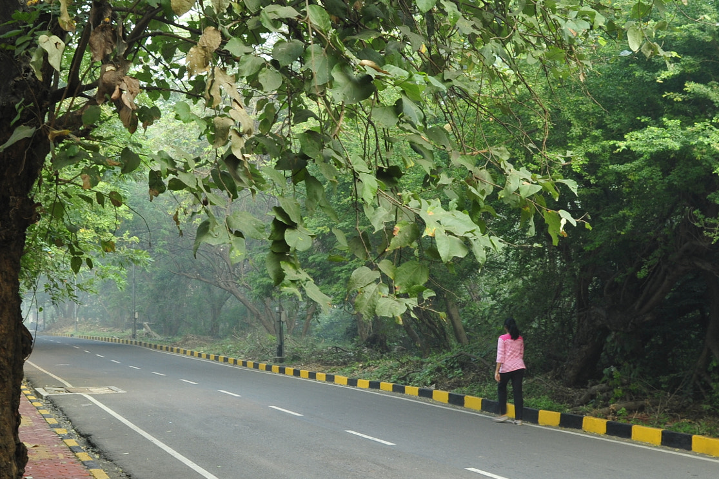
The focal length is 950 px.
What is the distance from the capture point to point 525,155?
41.7 feet

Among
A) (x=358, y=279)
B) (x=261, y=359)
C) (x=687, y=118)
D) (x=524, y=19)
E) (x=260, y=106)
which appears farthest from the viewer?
(x=261, y=359)

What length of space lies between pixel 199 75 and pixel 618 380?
12.4m

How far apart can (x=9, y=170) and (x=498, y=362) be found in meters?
10.9

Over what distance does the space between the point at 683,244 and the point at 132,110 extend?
1236cm

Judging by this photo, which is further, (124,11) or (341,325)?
(341,325)

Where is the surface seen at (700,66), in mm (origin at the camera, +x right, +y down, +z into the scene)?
(4583, -2318, 12749)

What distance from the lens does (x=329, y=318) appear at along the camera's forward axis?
45087 millimetres

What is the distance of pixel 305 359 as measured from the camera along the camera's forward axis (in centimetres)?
3043

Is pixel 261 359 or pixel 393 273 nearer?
pixel 393 273

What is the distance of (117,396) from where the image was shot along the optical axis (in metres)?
18.5

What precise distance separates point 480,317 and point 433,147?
1936 centimetres

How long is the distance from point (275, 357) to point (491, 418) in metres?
16.6

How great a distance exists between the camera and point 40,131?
5291 millimetres

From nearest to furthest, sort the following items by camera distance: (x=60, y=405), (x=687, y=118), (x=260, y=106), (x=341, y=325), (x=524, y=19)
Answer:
(x=260, y=106) < (x=524, y=19) < (x=687, y=118) < (x=60, y=405) < (x=341, y=325)

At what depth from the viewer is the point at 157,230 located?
4712 cm

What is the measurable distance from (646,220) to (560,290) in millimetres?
3932

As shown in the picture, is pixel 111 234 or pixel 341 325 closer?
pixel 111 234

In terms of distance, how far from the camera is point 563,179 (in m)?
4.15

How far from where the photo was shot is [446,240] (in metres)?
2.78

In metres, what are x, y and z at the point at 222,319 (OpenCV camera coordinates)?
(-7.67, 4.48, 52.82)

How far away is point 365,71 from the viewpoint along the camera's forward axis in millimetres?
3271

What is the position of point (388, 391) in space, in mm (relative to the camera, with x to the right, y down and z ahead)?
(659, 3463, 21634)
